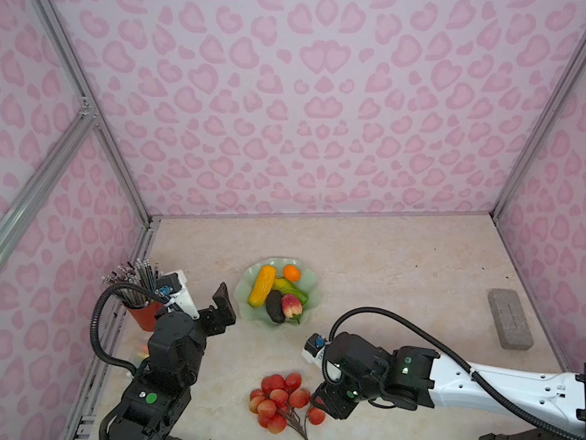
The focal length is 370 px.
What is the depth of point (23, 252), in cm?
75.2
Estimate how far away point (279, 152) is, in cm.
108.7
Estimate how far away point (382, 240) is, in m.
1.18
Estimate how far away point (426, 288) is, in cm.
105.0
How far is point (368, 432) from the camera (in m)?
0.81
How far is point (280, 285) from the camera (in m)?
1.00
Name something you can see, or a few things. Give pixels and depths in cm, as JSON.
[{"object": "red fake strawberry", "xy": [291, 305], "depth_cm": 93.7}, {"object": "green yellow fake cucumber", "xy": [285, 287], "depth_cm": 100.1}, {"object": "dark fake avocado", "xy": [274, 299], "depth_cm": 98.5}, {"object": "yellow orange fake mango", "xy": [266, 280], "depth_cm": 99.7}, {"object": "small orange fake tangerine", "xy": [291, 271], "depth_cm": 101.4}, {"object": "aluminium diagonal frame bar", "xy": [81, 123], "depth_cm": 89.3}]
